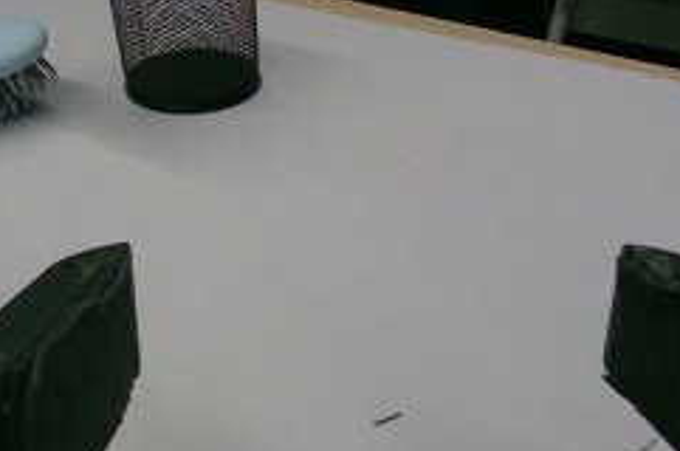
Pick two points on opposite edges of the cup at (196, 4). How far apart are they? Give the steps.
True span ≈ 7.5 cm
Edge pixels: (115, 9), (256, 2)
Apparent span = √((256 - 115)² + (9 - 2)²) = 141 px
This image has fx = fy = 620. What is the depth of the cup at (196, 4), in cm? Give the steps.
Distance = focal length × true span / apparent span = 620 × 7.5 / 141 = 33.0 cm
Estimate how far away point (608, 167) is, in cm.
31.3
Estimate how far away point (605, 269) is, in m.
0.250
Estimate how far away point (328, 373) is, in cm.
20.7
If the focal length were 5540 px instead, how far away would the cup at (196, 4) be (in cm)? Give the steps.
Distance = focal length × true span / apparent span = 5540 × 7.5 / 141 = 294.7 cm
